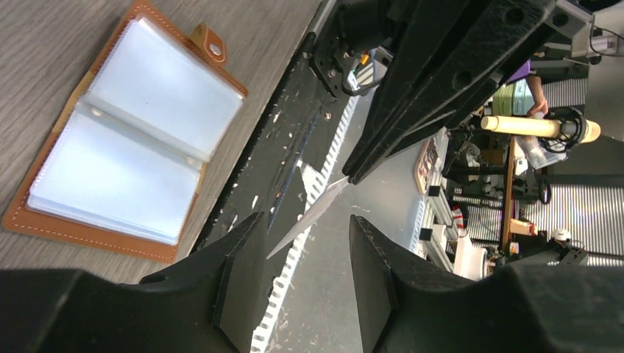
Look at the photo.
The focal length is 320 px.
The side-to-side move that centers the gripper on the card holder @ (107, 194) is 12.7 cm left.
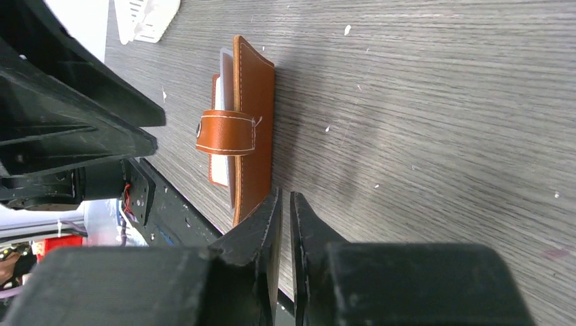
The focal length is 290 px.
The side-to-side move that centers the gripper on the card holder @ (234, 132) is 2.5 cm left.
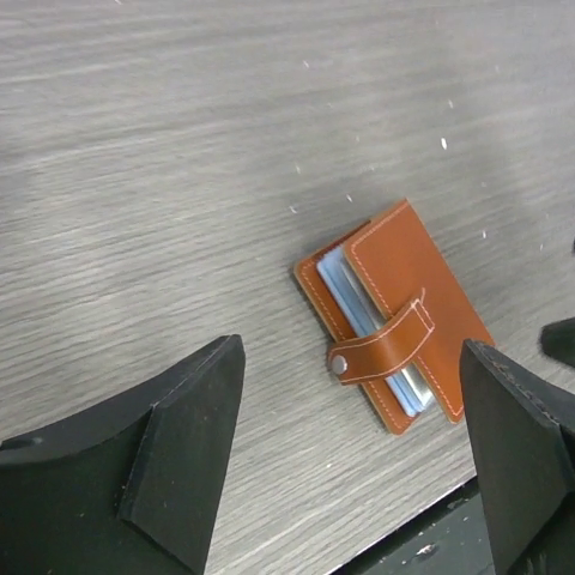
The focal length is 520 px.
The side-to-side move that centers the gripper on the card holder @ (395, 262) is 2.2 cm right.
